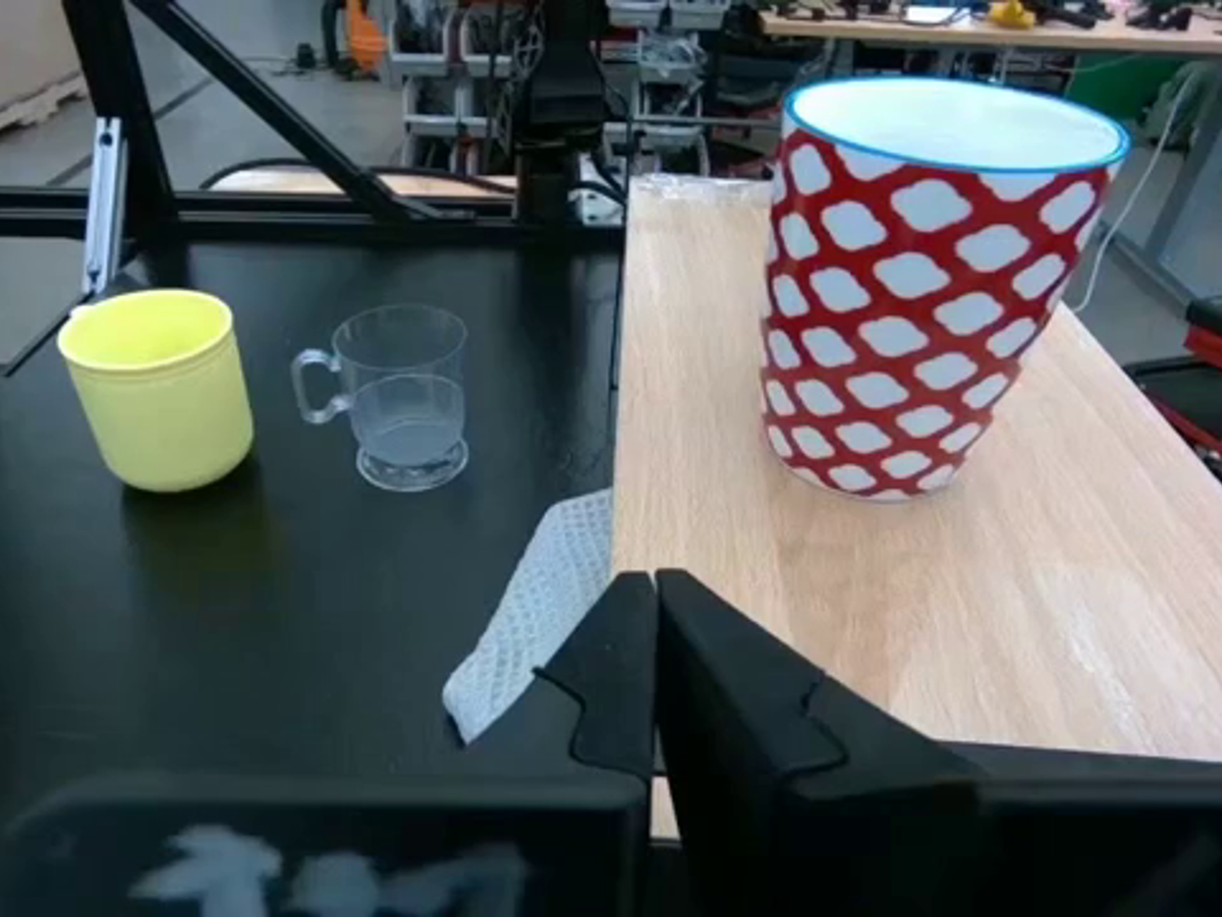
- From the camera, how far is the patterned mug @ (940,174)? Answer in millimeters. No need to be exact. Number only.
= 185
- Could you estimate how far the handle @ (337,403) is from the camera? Answer in millimeters. No need to be exact. Number only.
= 467
- I'd like to know the width of the patterned mug @ (940,174). Answer in millimeters. No need to be exact. Number only.
= 75
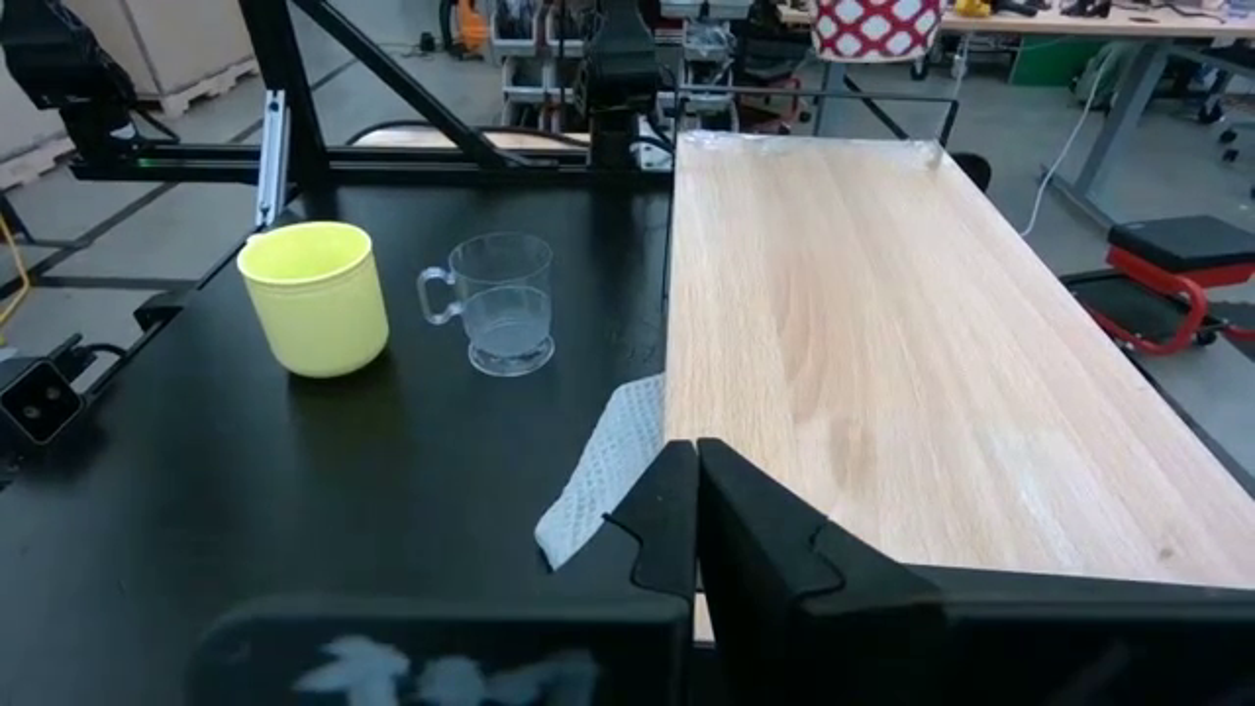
- From the camera, how far is the handle @ (434,273)? Answer in millimeters. No need to be exact. Number only.
= 451
- Could you estimate how far the pale yellow handled mug @ (289,253) is from the camera? Answer in millimeters. No need to be exact. Number only.
= 456
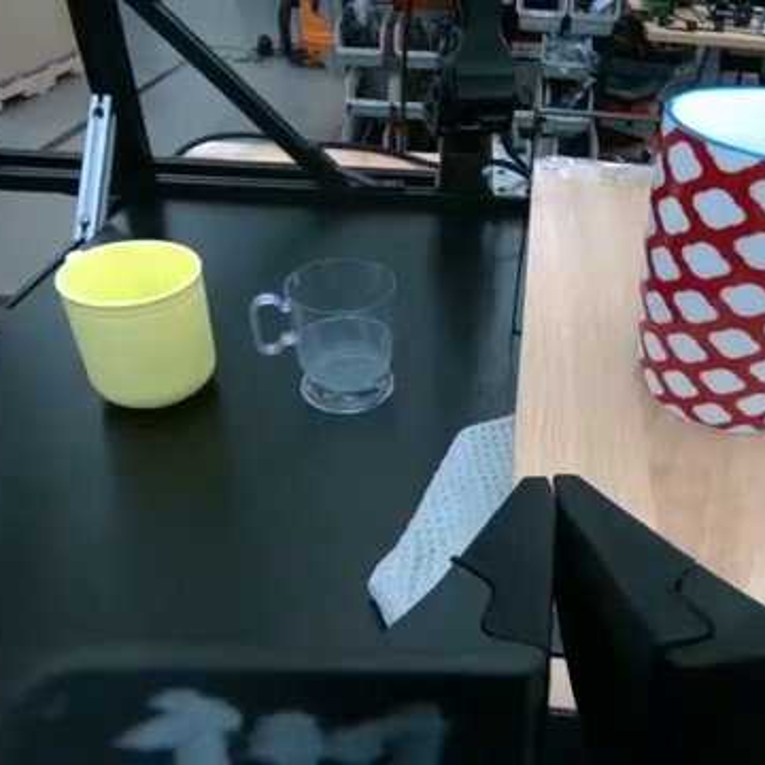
- From the camera, how far is the handle @ (268,298)? Answer in millimeters. No need to be exact. Number only.
= 451
- Could you estimate how far the pale yellow handled mug @ (130,283) is from the camera? Answer in millimeters. No need to be exact. Number only.
= 465
